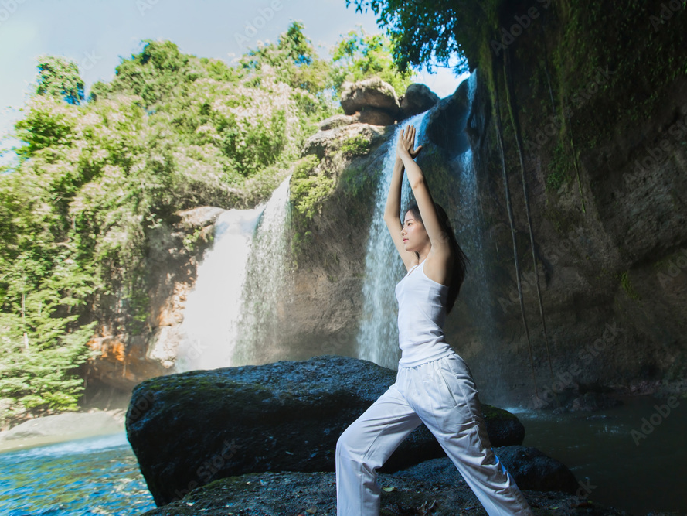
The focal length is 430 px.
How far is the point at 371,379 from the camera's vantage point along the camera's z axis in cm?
452

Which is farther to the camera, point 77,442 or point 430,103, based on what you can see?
point 430,103

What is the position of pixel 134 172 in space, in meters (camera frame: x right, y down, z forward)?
(-8.11, -3.33, 16.84)

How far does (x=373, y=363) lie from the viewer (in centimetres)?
494

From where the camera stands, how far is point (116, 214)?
1641cm

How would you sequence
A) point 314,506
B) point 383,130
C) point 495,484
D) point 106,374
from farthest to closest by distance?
point 106,374 > point 383,130 > point 314,506 > point 495,484

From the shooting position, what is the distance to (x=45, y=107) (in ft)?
58.2

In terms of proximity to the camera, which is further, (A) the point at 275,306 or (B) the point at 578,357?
(A) the point at 275,306

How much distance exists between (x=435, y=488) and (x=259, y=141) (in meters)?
18.9

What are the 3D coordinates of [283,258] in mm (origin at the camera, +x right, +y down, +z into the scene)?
(-1914, 23, 13715)

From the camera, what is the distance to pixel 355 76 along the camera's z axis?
22147mm

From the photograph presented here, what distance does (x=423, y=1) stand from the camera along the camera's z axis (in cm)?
898

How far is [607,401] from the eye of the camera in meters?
7.52

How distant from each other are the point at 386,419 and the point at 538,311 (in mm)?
8482

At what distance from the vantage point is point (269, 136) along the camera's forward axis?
2007 cm

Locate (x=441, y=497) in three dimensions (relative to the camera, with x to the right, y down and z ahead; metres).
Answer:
(0.64, 1.55, 2.74)

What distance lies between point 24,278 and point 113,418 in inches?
242

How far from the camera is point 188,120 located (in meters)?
21.2

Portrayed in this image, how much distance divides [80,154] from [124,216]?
134 inches

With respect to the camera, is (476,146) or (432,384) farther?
(476,146)

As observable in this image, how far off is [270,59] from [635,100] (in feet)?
73.8

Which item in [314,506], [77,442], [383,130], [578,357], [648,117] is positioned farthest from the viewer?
[383,130]

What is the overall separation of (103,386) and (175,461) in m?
15.3
